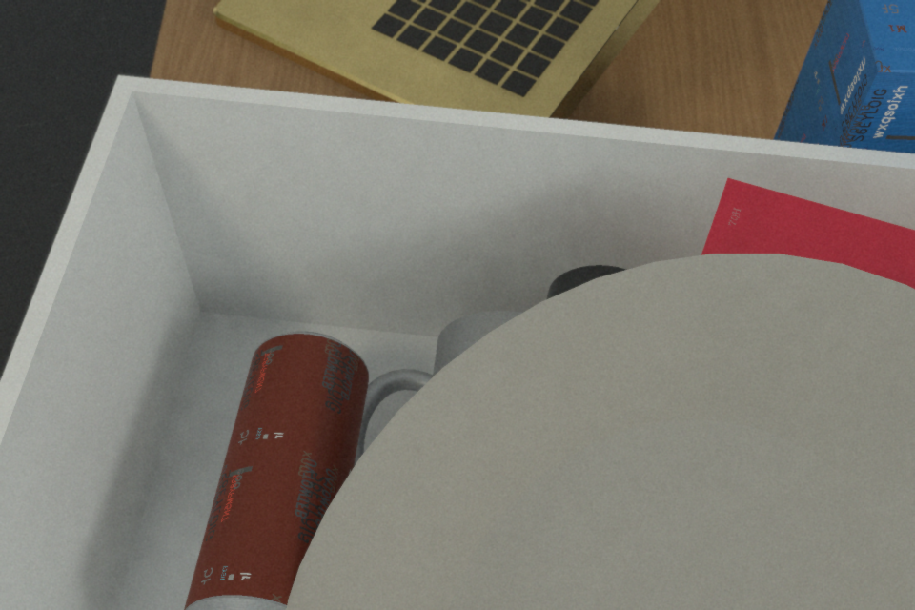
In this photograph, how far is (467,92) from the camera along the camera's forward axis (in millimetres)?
673

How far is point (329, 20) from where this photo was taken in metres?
0.704

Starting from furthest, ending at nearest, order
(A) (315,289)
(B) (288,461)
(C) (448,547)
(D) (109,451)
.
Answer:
(A) (315,289) > (D) (109,451) > (B) (288,461) > (C) (448,547)

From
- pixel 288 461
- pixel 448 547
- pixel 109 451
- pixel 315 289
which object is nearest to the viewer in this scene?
pixel 448 547

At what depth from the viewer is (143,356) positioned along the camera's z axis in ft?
1.652

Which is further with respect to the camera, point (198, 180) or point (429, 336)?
point (429, 336)

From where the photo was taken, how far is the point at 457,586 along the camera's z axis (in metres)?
0.388

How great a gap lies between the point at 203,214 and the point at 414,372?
0.405ft

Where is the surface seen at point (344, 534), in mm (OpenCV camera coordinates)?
(-42, 85, 408)

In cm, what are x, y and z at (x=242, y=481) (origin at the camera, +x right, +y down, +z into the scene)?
(-8.4, 6.9, 43.0)

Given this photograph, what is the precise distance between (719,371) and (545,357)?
0.218 feet

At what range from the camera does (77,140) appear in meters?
1.659

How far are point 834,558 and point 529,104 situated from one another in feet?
1.319

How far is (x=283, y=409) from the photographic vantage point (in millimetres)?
450

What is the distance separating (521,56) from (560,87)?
0.035m

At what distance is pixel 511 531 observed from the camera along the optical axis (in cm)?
39.0

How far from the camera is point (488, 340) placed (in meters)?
0.424

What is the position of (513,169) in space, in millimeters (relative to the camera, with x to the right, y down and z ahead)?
(24, -57, 467)

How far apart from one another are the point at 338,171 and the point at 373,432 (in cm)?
14.4

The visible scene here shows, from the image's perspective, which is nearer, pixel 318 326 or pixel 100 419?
pixel 100 419

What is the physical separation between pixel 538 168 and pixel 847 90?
0.433 ft

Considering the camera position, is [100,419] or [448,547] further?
[100,419]

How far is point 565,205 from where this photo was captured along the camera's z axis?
48.4 centimetres
